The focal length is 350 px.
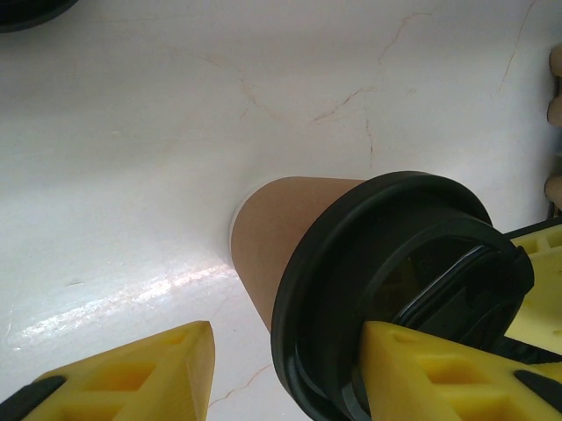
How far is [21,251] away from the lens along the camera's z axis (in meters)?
0.14

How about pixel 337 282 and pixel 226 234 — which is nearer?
pixel 337 282

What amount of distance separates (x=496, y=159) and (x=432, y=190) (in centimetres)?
20.2

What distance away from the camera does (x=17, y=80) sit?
128 millimetres

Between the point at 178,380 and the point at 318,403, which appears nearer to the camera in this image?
the point at 178,380

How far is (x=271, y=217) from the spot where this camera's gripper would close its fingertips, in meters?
0.05

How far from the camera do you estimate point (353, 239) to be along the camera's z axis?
0.09m

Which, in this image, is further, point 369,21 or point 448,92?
point 448,92

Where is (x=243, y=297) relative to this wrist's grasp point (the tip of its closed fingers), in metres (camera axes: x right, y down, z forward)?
(-0.023, 0.014, 0.098)

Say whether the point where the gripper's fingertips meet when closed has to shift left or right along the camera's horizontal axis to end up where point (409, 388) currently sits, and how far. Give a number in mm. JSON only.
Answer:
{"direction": "right", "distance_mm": 21}

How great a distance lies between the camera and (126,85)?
0.472 ft

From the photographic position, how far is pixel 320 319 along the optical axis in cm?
9.0

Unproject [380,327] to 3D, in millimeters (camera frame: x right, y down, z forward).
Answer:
(24, 29, 84)

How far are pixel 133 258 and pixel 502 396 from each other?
0.15 metres

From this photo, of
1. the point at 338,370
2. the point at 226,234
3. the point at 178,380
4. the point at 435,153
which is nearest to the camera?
the point at 178,380

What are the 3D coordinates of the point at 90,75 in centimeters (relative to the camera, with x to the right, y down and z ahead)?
(-7.7, -5.4, 13.7)

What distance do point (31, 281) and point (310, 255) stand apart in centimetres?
12.7

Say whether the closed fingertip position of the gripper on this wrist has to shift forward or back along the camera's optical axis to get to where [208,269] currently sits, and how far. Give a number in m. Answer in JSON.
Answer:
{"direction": "forward", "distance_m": 0.085}

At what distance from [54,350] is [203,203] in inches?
3.69

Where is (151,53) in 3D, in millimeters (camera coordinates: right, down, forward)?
(-55, -66, 145)

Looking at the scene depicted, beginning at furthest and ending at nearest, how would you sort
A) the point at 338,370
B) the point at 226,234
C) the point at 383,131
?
the point at 383,131, the point at 226,234, the point at 338,370

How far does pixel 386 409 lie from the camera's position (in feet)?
0.24

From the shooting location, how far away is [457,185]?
0.11 meters

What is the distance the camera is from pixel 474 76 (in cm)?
23.4

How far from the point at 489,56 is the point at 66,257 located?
0.28 meters

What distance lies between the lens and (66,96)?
0.444 ft

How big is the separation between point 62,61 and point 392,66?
0.547ft
